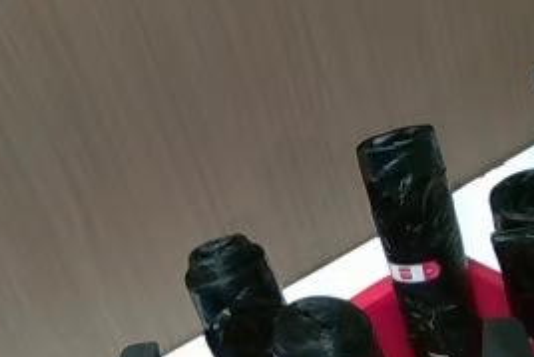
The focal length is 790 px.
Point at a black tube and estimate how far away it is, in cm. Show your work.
Position in the image: (403, 170)
Edge pixels: (394, 278), (465, 260)
Size in the image = √((465 - 394)² + (278 - 260)²) = 73 px
Physical size ≈ 4.2 cm
Depth = focal length × physical size / size in the image = 790 × 4.2 / 73 = 45.5 cm
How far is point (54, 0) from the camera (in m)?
0.518
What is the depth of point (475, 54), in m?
0.685
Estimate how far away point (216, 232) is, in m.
0.602
